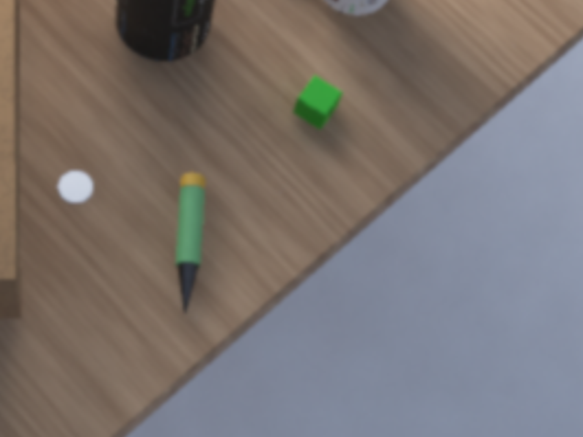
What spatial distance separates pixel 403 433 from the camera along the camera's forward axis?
1.62 meters

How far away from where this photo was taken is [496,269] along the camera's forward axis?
172.4cm

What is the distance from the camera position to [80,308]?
2.702ft

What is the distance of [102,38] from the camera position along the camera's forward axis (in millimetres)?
900

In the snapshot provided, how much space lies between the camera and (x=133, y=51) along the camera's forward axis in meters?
0.89
